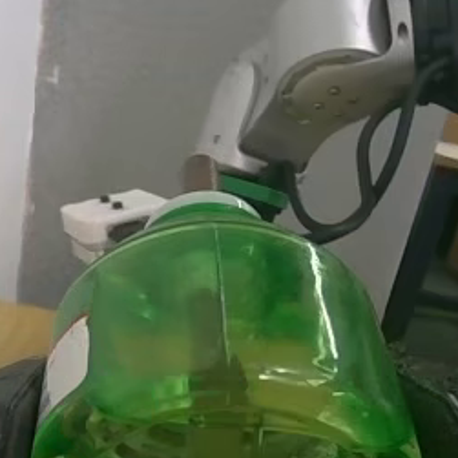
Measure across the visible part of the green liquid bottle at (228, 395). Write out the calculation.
Actual span: about 3.7 cm
Edge pixels: (44, 395), (400, 395)
Span in pixels = 400 - 44 = 356 px
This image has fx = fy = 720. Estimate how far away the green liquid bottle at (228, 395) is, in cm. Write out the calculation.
Depth = focal length * actual span / span in pixels = 720 * 3.7 / 356 = 7.5 cm
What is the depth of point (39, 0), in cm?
61.3
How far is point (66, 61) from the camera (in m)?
0.644
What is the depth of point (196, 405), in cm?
6.8
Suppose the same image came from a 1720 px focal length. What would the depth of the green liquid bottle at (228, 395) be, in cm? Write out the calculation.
Depth = focal length * actual span / span in pixels = 1720 * 3.7 / 356 = 17.9 cm
